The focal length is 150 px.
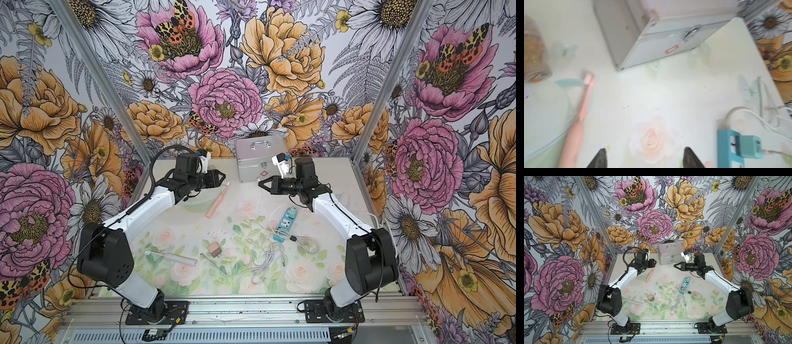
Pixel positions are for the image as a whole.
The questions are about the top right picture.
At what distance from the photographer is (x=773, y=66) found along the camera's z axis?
683 mm

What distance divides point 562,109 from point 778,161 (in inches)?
23.51

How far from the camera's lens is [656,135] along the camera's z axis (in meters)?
0.324

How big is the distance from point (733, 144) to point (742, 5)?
1.783 feet

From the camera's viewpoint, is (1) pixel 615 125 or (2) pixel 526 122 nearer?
(2) pixel 526 122

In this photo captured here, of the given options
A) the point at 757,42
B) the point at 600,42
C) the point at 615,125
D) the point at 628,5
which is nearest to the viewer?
the point at 628,5

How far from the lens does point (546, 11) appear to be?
0.282 meters

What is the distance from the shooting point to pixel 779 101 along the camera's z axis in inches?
23.63

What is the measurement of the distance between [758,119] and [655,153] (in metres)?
0.375

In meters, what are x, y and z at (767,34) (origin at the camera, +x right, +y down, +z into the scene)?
(0.474, -0.203, 0.682)

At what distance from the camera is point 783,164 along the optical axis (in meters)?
0.497

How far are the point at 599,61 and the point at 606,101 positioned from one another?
0.082m

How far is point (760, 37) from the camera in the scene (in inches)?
27.76

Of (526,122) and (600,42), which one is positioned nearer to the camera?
(526,122)

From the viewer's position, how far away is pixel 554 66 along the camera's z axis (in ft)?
0.862

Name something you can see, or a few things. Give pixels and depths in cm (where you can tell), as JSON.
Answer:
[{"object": "teal charger", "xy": [747, 146], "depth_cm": 35.4}, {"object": "clear bottle", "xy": [524, 49]}]

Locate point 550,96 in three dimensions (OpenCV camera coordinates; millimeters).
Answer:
(-186, 20, 248)

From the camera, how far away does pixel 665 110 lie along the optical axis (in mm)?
351
